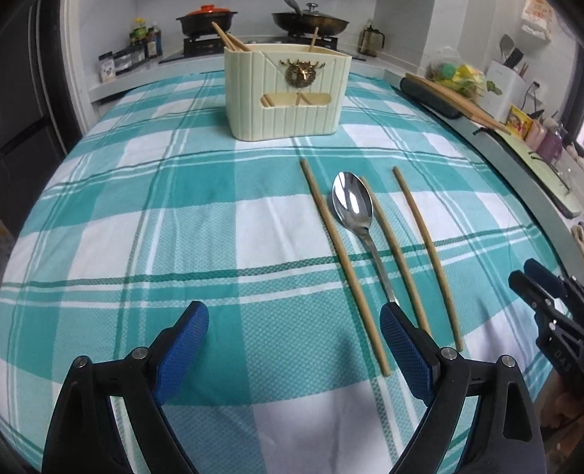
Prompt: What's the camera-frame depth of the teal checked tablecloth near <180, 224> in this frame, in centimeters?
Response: approx. 19.5 centimeters

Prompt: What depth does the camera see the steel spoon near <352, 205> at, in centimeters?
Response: approx. 20.6 centimeters

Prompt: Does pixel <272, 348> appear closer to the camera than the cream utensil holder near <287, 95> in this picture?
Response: yes

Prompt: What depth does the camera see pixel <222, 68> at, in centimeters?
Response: approx. 55.1 centimeters

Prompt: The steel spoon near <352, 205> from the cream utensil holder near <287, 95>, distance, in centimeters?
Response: approx. 16.7 centimeters

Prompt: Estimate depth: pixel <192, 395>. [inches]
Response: approx. 4.4 inches

